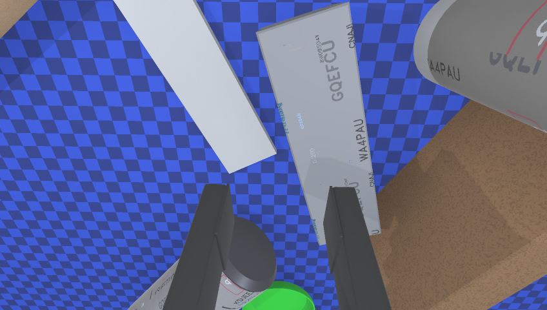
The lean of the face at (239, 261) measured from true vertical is 0 deg.
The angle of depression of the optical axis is 62 deg.
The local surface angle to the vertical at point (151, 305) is 29 deg.
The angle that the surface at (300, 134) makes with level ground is 0 deg.
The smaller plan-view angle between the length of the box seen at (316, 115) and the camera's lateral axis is 74 deg.
